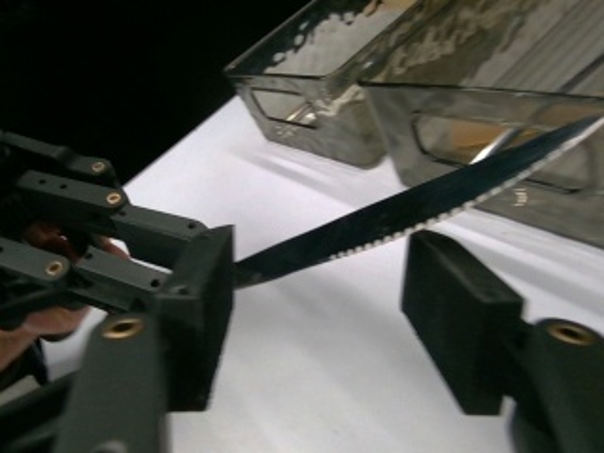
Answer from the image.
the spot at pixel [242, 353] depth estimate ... 0.23 metres
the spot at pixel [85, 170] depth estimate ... 0.17 metres
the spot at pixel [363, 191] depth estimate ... 0.28 metres
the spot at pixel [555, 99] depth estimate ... 0.15 metres
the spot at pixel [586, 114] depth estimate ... 0.14 metres
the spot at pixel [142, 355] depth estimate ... 0.06 metres
